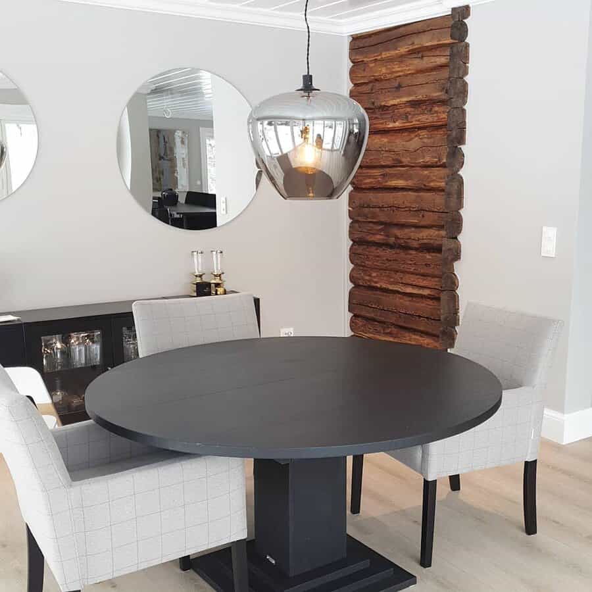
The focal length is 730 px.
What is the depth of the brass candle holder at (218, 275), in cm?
435.2
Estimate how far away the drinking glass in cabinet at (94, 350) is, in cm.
387.5
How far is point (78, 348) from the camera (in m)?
3.838
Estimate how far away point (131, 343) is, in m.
3.990
